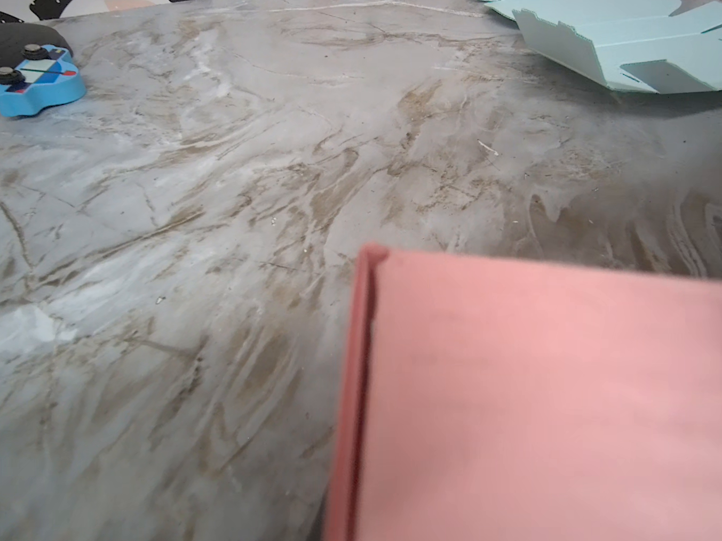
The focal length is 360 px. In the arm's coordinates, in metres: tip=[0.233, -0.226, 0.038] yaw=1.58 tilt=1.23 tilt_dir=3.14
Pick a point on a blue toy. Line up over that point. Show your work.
Blue toy: pixel (41, 82)
Spot straight below the gripper: (366, 489)
Error right in the picture ≈ -0.235 m
Error up in the picture ≈ 0.238 m
Picture right, in the arm's axes = (cos(yaw), sin(yaw)) = (cos(1.58), sin(1.58)) = (-0.009, 1.000)
Picture up, in the arm's axes = (-sin(yaw), cos(yaw)) = (-1.000, -0.009)
Move = error right * picture right + error up * picture up = -0.235 * (-0.009, 1.000) + 0.238 * (-1.000, -0.009) = (-0.236, -0.237) m
New position = tip + move = (0.233, -0.226) + (-0.236, -0.237) = (-0.003, -0.463) m
Distance to move = sqrt((-0.236)^2 + (-0.237)^2) = 0.334 m
Lined up to begin with (within 0.02 m)? 0.334 >= 0.02, so no
